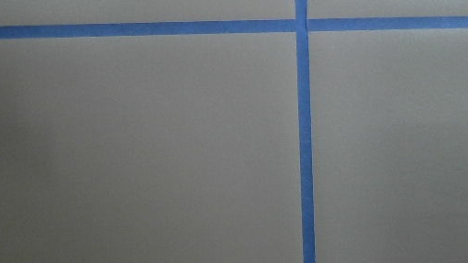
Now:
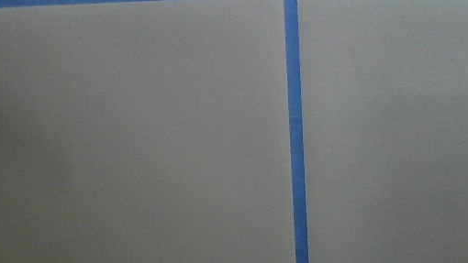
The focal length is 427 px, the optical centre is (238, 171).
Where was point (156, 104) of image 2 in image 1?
[178, 128]
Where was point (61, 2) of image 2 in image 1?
[96, 34]
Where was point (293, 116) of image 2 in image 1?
[303, 141]
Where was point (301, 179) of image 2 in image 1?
[309, 198]
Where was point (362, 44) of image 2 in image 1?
[366, 77]
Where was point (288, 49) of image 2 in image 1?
[299, 80]
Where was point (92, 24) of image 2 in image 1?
[122, 54]
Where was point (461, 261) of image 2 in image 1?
out of view
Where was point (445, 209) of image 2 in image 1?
[443, 229]
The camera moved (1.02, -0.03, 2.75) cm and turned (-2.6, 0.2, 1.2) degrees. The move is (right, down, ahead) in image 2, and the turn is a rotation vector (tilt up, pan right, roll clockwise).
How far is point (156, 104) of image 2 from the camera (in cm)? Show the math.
In image 1: (178, 128)
Lens distortion: small
With the camera's turn undone = (178, 128) rotated by (2.6, -0.2, -1.2) degrees = (175, 110)
Parallax in x = 175 - 156 = 19 px
Pixels from centre = 175 - 238 = -63 px
Depth = (focal length * move right - pixels from centre * move ahead) / parallax = (427 * 1.02 - (-63) * 2.75) / 19 = (435.54 - (-173.25)) / 19 = 608.79 / 19 = 32.0 cm
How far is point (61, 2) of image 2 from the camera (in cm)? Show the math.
In image 1: (96, 34)
Lens distortion: small
With the camera's turn undone = (96, 34) rotated by (2.6, -0.2, -1.2) degrees = (89, 15)
Parallax in x = 89 - 61 = 28 px
Pixels from centre = 89 - 238 = -149 px
Depth = (focal length * move right - pixels from centre * move ahead) / parallax = (427 * 1.02 - (-149) * 2.75) / 28 = (435.54 - (-409.75)) / 28 = 845.29 / 28 = 30.2 cm
